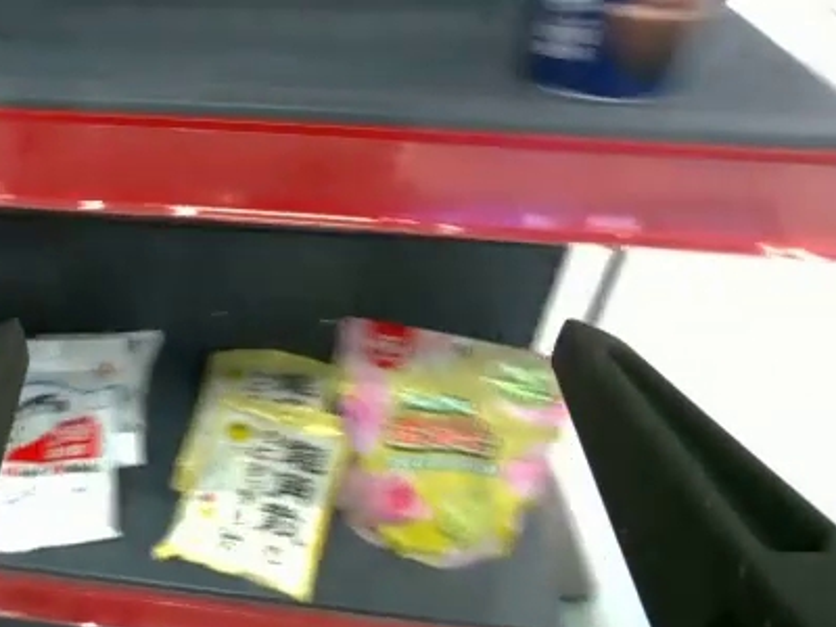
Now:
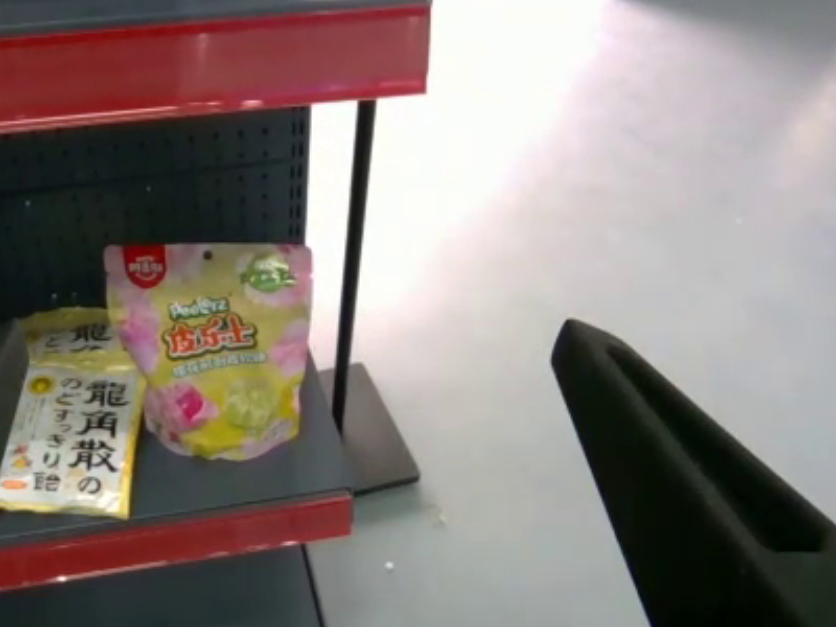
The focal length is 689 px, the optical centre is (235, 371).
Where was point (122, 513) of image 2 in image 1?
[303, 594]
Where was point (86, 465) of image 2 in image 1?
[271, 531]
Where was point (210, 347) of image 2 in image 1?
[437, 446]
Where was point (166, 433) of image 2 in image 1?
[361, 518]
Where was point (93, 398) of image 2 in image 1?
[289, 458]
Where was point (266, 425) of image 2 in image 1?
[477, 540]
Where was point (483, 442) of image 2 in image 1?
hidden
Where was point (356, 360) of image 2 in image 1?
hidden
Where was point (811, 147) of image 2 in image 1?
out of view
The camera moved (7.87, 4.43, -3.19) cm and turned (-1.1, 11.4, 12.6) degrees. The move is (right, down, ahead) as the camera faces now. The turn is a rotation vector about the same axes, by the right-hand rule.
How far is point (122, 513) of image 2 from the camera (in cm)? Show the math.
Same point in image 1: (303, 594)
Lens distortion: small
Without the rotation = (303, 594) rotated by (1.1, -11.4, -12.6) degrees = (212, 573)
Parallax in x = 212 - 122 = 90 px
Pixels from centre = 212 - 235 = -23 px
Depth = (focal length * move right - pixels from centre * move ahead) / parallax = (689 * 7.87 - (-23) * (-3.19)) / 90 = (5422.43 - 73.37) / 90 = 5349.06 / 90 = 59.4 cm
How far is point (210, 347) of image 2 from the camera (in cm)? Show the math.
Same point in image 1: (437, 446)
Lens distortion: small
Without the rotation = (437, 446) rotated by (1.1, -11.4, -12.6) degrees = (305, 401)
Parallax in x = 305 - 210 = 95 px
Pixels from centre = 305 - 235 = 70 px
Depth = (focal length * move right - pixels from centre * move ahead) / parallax = (689 * 7.87 - 70 * (-3.19)) / 95 = (5422.43 - (-223.3)) / 95 = 5645.73 / 95 = 59.4 cm
